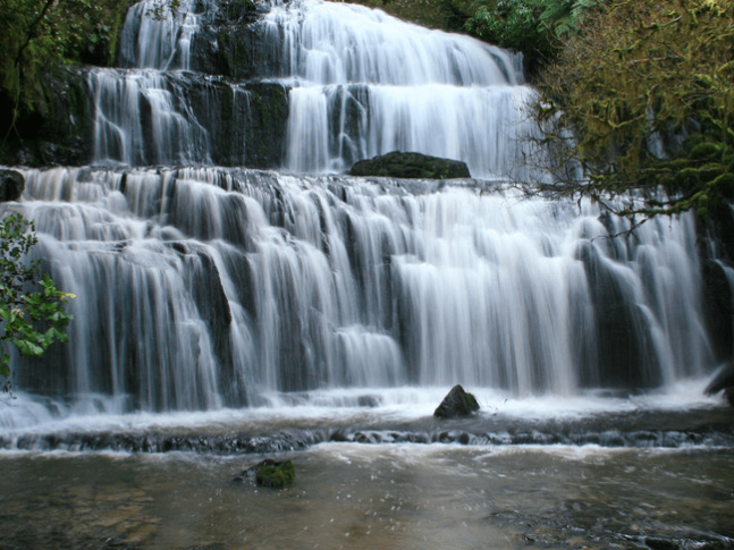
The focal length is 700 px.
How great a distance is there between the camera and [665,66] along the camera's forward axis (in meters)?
10.7

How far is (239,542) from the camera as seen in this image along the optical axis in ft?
17.1

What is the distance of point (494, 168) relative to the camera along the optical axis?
60.1 feet

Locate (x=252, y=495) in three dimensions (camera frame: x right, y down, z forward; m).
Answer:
(-1.03, 1.98, 6.33)

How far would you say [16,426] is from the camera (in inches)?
344

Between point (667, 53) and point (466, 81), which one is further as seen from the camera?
point (466, 81)

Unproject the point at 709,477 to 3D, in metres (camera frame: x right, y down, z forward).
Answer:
(3.41, 2.02, 6.91)

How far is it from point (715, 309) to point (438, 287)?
5.17m

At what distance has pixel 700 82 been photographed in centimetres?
1031

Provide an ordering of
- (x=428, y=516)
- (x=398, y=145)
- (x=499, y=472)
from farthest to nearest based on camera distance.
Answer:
1. (x=398, y=145)
2. (x=499, y=472)
3. (x=428, y=516)

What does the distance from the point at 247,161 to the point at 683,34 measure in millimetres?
10260

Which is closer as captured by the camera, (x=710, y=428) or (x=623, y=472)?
(x=623, y=472)

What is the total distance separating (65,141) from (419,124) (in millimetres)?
8586

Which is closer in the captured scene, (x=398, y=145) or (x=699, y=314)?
(x=699, y=314)

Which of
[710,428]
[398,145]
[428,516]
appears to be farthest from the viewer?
[398,145]

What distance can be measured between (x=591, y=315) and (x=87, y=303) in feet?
26.6

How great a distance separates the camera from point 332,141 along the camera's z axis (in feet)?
58.3

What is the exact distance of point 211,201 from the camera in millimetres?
11651

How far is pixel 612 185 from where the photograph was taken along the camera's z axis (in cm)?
1135

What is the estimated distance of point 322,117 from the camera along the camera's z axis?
1781 centimetres

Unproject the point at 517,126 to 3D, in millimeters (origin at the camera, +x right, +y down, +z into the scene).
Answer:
(4034, -3972, 18647)

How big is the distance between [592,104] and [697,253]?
395 cm

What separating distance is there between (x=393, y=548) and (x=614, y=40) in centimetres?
993
